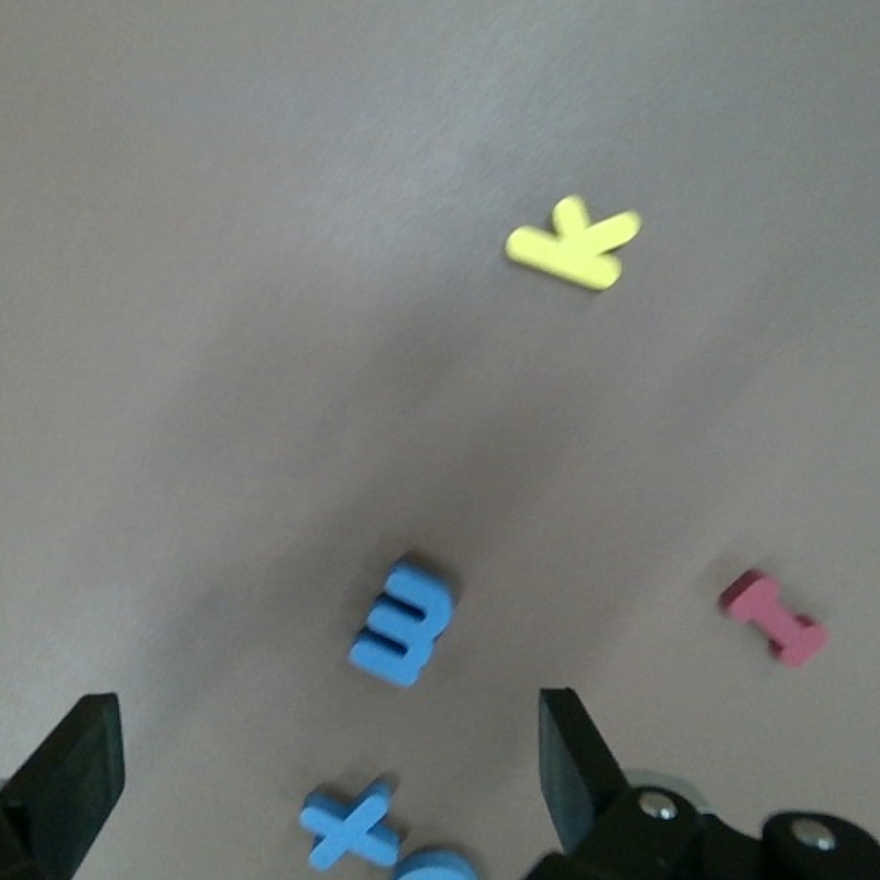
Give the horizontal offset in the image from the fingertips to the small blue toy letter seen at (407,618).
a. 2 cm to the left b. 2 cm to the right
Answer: b
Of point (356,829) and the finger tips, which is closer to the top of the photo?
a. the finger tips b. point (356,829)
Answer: a
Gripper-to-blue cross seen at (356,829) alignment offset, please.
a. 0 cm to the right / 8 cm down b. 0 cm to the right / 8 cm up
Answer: a
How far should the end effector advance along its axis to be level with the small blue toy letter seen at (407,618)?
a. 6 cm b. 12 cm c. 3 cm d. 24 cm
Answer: a
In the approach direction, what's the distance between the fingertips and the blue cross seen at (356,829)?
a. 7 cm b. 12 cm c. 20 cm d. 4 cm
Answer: a
